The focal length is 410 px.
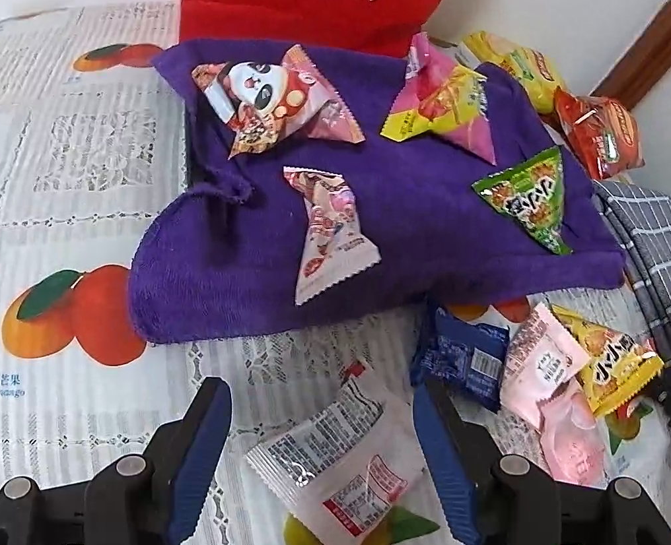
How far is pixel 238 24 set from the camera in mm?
294

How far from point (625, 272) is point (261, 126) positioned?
368mm

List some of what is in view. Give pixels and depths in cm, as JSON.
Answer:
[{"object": "pink packet", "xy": [329, 234], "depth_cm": 18.6}, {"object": "purple towel", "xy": [394, 234], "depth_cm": 25.4}, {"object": "panda packet", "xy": [273, 103], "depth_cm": 21.9}, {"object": "green packet", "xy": [532, 200], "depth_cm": 27.8}, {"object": "white snack packet", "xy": [338, 472], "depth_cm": 16.3}, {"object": "yellow-pink packet", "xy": [445, 108], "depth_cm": 28.8}]

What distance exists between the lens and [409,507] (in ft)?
0.575

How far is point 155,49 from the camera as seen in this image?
29.3 cm

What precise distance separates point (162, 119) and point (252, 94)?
3.02 inches

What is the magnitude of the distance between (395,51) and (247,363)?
32.7 cm

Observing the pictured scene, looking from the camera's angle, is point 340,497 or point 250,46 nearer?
point 340,497

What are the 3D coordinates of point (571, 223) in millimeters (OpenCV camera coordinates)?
(212, -45, 319)

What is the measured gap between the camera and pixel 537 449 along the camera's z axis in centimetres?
21.3

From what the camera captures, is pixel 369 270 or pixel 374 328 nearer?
pixel 369 270

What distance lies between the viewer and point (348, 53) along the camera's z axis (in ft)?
0.983

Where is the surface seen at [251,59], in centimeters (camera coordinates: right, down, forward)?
(-6.2, -16.1, 27.1)

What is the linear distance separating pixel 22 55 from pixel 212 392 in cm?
36.5

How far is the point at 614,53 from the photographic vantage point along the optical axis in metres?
0.511

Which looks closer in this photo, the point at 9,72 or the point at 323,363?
the point at 323,363

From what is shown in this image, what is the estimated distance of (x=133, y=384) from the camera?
0.165m

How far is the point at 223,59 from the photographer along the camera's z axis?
26.2 centimetres
